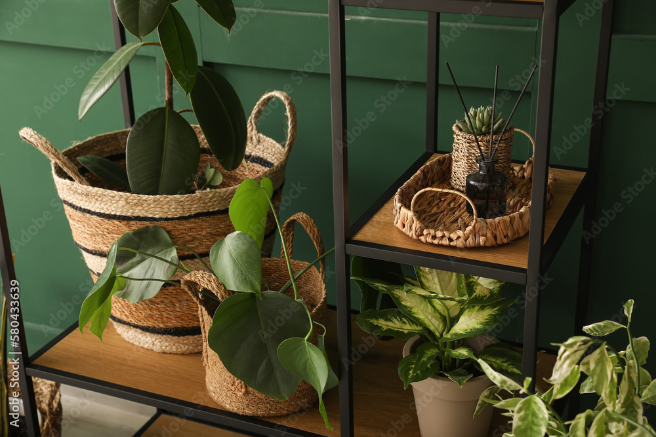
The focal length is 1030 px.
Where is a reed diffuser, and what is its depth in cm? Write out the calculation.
Location: (487, 173)
Endpoints: (485, 218), (496, 66)
Span in the image = sqrt((496 - 485)^2 + (218 - 66)^2) = 152 px
True span: about 23.1 cm
Distance from the camera = focal length * true span / span in the image = 1030 * 23.1 / 152 = 156.5 cm
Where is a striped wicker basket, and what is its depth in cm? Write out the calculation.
Location: (166, 213)
Endpoints: (93, 276), (296, 116)
Span in the image = sqrt((296 - 93)^2 + (276 - 116)^2) = 258 px
True span: about 46.6 cm
Distance from the camera = focal length * true span / span in the image = 1030 * 46.6 / 258 = 186.0 cm
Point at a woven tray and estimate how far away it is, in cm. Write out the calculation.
Location: (449, 208)
Endpoints: (394, 209), (550, 204)
Span in the image = sqrt((550 - 394)^2 + (209 - 204)^2) = 156 px
True span: about 24.7 cm
Distance from the camera = focal length * true span / span in the image = 1030 * 24.7 / 156 = 163.1 cm
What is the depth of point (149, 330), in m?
1.941
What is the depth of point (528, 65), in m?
1.868
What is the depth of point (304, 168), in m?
2.190
